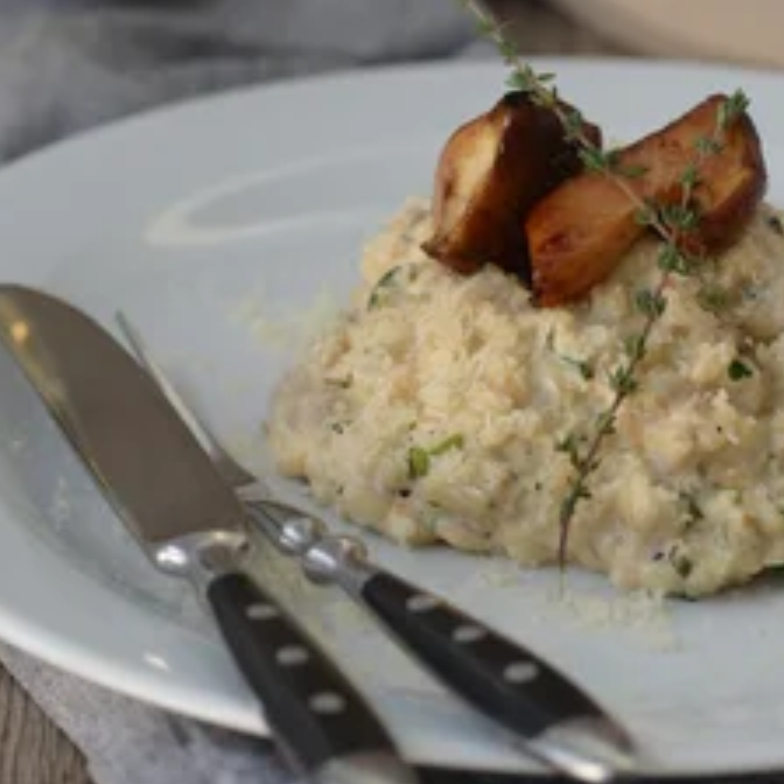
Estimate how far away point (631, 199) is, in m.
1.20
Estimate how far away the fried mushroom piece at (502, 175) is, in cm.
120.0
